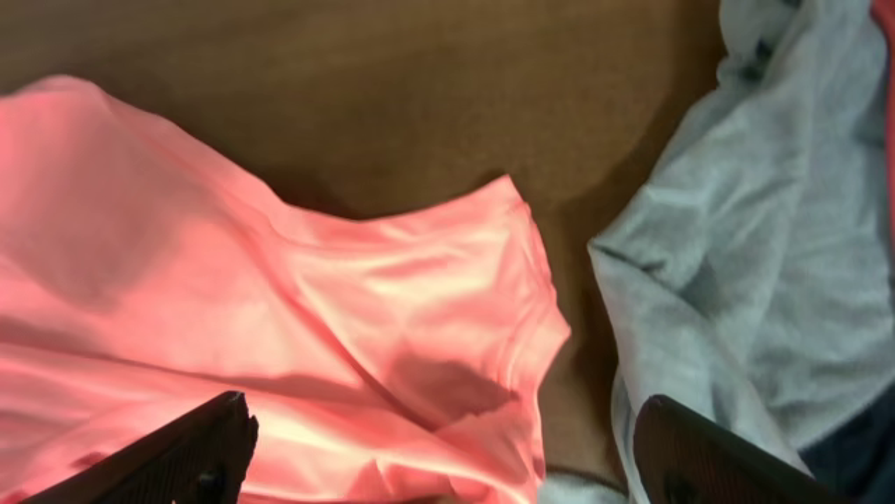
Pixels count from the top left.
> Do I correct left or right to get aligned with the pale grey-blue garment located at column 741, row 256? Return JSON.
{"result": "right"}
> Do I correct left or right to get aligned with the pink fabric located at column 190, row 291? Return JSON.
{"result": "left"}
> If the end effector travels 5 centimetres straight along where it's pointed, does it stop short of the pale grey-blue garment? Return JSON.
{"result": true}
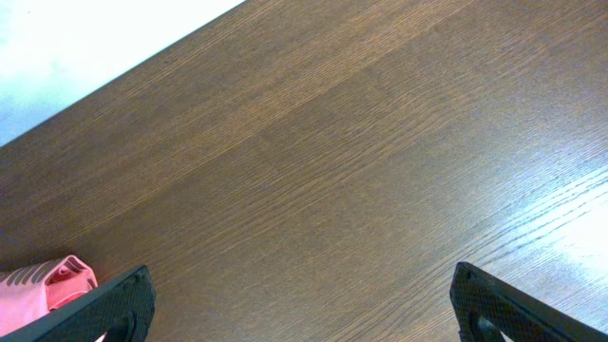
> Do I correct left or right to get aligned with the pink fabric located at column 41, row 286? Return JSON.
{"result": "left"}
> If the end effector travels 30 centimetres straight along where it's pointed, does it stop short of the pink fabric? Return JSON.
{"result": false}
